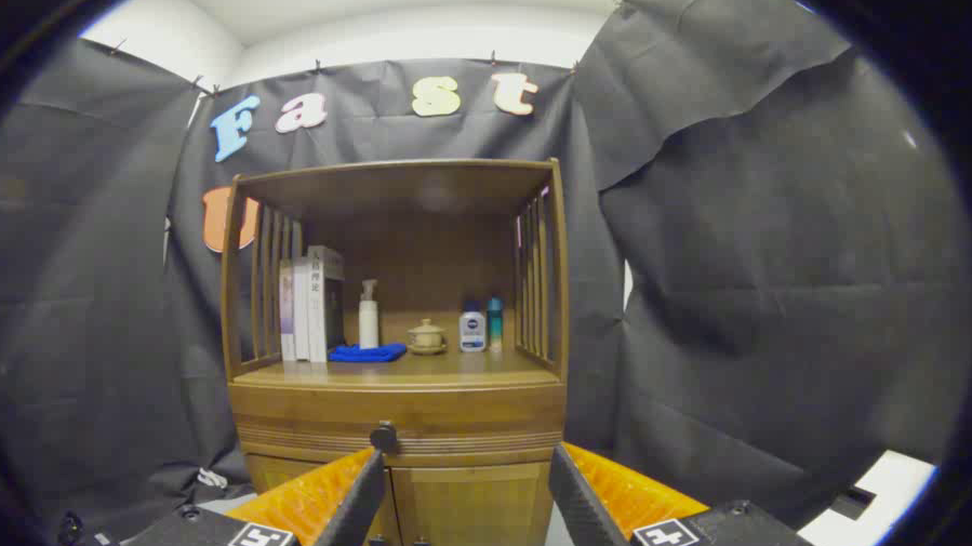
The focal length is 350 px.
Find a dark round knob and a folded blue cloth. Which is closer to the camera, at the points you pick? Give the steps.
Dark round knob: pixel (384, 437), depth ≈ 46.5 cm
Folded blue cloth: pixel (367, 355), depth ≈ 70.6 cm
Depths: 46.5 < 70.6
Closer: dark round knob
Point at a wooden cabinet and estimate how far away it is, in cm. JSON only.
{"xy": [398, 396], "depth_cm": 49.3}
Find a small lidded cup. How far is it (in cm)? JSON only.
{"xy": [426, 336], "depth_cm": 78.1}
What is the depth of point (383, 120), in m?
1.17
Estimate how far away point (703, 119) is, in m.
0.55
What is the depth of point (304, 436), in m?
0.48
